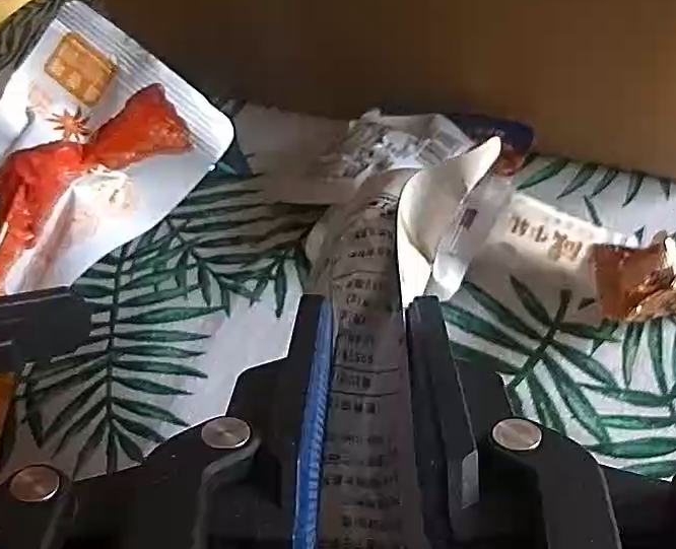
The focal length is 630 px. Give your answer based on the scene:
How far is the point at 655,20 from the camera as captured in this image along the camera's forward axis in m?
0.178

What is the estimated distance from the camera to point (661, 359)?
7.05 inches

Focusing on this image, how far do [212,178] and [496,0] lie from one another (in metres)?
0.138

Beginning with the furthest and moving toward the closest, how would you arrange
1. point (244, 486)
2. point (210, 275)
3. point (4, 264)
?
point (210, 275) → point (4, 264) → point (244, 486)

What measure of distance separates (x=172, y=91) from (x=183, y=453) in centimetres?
12.1

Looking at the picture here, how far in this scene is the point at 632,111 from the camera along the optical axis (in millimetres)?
210

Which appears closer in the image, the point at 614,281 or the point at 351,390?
the point at 351,390

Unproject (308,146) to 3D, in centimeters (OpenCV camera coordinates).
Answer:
(-1.3, -5.5, 26.9)

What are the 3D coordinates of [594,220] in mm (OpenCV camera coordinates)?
(96, -18, 221)

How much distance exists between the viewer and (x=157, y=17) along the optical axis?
277mm

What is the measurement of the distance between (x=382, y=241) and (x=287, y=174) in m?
0.143

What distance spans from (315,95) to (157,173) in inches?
4.68

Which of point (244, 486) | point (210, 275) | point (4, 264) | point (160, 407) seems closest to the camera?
point (244, 486)

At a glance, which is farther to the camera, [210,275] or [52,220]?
[210,275]

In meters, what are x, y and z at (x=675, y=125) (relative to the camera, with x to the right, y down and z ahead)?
(0.127, -0.051, 0.206)

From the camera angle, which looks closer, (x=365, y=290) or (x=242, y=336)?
(x=365, y=290)

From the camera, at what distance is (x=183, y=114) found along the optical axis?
0.565ft

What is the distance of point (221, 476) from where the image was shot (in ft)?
0.256

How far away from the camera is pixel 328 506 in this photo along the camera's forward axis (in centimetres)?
10.1

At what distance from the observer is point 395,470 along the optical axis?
100 mm

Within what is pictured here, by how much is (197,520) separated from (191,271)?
166 millimetres

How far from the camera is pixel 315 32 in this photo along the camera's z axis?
0.802ft

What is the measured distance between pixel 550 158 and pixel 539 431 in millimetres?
186
